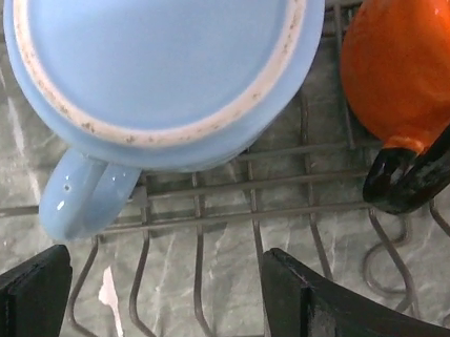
Suppose the orange mug @ [410, 51] moved straight down the image without any sideways drift. Would it end up in the left half of the frame?
Answer:
no
To approach the light blue mug @ [152, 42] from the side facing the orange mug @ [410, 51], do I come in from the left or right, in the camera view?
Answer:
right
